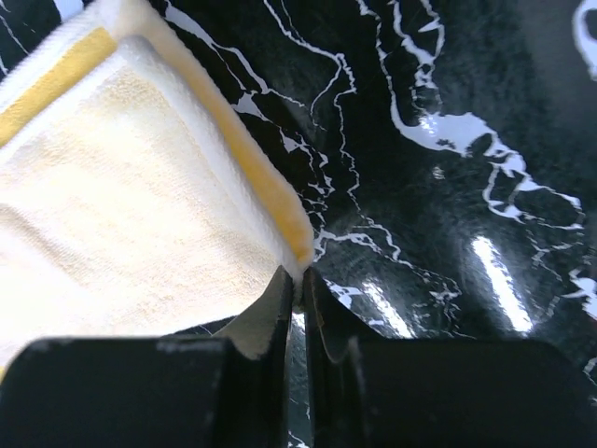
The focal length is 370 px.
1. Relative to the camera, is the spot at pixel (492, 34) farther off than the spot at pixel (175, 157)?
no
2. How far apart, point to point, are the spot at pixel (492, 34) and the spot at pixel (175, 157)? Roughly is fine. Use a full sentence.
The vector from the spot at pixel (492, 34) to the spot at pixel (175, 157) has a length of 5 inches.
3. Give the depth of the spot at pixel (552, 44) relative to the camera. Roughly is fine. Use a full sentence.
From the viewpoint of this photo, the spot at pixel (552, 44) is 4 inches away.
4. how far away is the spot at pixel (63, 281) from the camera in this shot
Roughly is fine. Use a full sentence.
From the lens, the spot at pixel (63, 281) is about 7 inches away.
